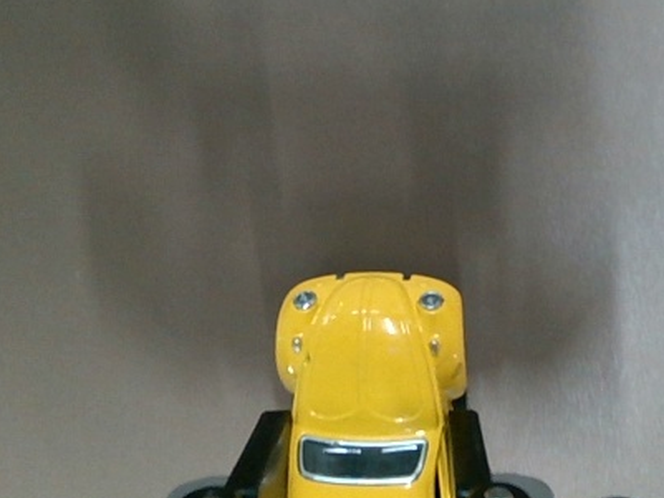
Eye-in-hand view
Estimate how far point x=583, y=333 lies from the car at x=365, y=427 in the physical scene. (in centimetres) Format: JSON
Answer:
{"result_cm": 6.5}
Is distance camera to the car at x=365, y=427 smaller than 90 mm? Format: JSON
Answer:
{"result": false}
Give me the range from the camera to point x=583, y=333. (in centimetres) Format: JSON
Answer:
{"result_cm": 16.0}
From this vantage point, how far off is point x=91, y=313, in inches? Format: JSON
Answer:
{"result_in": 7.5}
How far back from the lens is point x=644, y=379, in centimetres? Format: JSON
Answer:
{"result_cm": 15.9}
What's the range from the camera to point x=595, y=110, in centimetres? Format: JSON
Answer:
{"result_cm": 14.9}
